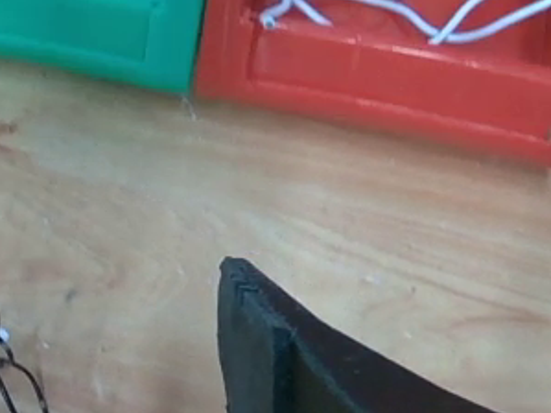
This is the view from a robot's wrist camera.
viewer distance to point x=323, y=2 - 0.284 m
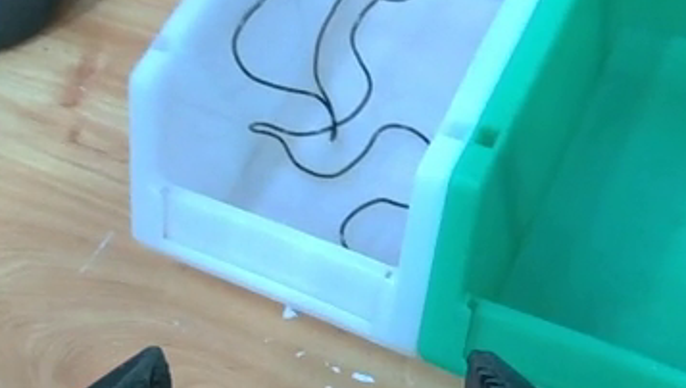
viewer distance to point x=114, y=75 - 0.402 m
